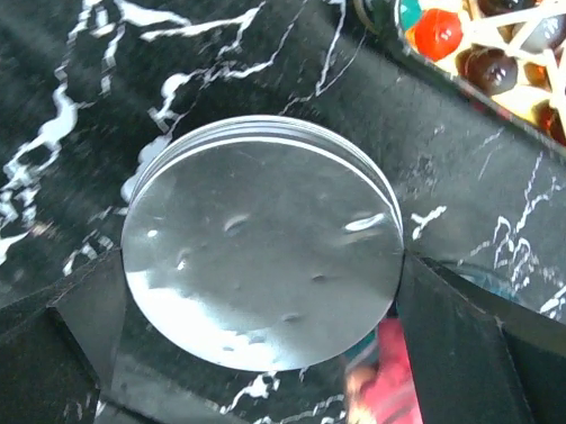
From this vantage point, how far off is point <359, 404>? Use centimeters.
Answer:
17.5 cm
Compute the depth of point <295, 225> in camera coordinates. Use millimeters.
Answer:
133 mm
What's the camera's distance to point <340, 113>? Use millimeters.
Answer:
163 mm
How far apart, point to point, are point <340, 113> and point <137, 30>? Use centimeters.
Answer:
7.0 cm
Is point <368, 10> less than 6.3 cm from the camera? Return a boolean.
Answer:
false
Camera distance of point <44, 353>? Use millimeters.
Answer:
90 mm
